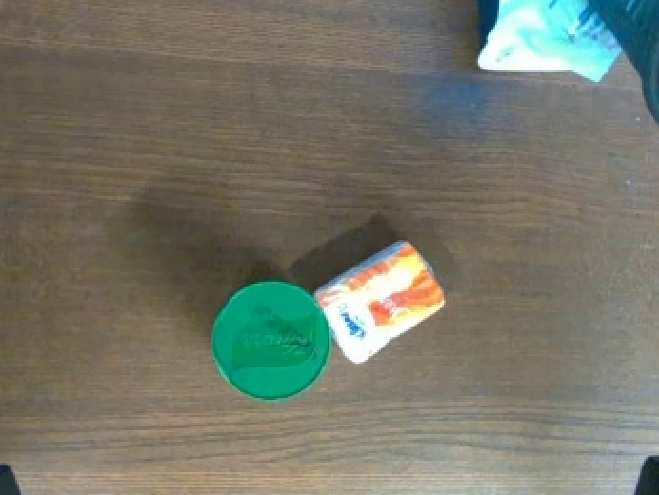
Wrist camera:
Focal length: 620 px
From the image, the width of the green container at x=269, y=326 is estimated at 6 cm.
